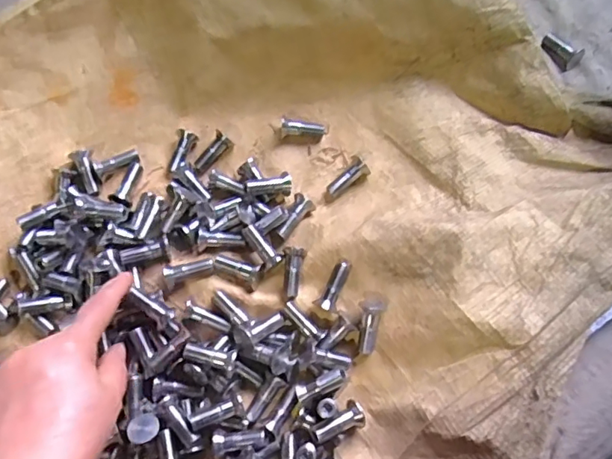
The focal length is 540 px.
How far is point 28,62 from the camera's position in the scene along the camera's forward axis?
1.419 ft

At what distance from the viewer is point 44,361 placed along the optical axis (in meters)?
0.303

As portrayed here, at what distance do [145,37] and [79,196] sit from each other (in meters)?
0.140

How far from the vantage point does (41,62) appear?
0.436 m

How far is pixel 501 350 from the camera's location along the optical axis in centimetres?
32.9

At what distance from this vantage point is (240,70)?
0.433m

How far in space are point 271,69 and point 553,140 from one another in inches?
9.03

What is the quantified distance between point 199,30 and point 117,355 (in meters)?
0.250

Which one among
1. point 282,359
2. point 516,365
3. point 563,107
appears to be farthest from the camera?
point 563,107

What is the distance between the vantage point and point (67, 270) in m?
0.403

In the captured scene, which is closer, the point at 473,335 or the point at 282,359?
the point at 473,335

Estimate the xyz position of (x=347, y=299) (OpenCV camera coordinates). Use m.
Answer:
(0.030, 0.050, 0.385)

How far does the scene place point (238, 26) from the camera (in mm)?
417

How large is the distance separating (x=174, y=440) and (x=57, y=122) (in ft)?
0.867

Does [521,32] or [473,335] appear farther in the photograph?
[521,32]

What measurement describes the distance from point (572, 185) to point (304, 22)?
0.780ft

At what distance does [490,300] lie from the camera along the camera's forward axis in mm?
343

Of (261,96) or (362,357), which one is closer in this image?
(362,357)

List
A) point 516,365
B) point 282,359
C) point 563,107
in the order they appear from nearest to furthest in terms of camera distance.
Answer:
point 516,365 < point 282,359 < point 563,107

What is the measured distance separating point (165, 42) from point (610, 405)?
1.410 ft

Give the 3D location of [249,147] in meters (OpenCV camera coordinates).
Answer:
(-0.046, -0.067, 0.442)

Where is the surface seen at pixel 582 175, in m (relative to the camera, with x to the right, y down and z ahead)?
(0.210, -0.041, 0.399)

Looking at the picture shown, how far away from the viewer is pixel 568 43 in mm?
452
